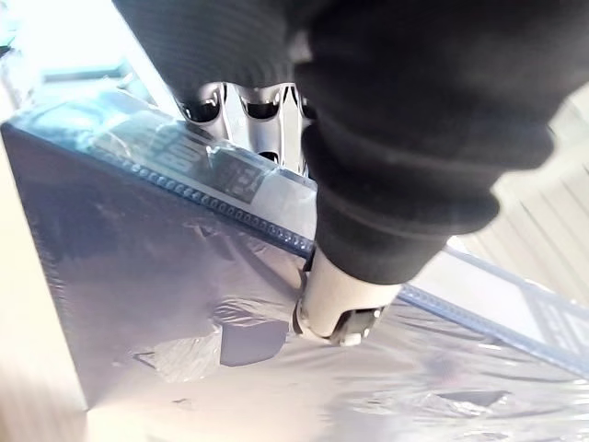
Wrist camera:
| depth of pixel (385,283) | 0.08 m |
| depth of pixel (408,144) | 0.06 m |
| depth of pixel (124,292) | 0.12 m |
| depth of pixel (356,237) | 0.07 m |
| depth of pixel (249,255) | 0.10 m |
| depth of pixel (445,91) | 0.06 m |
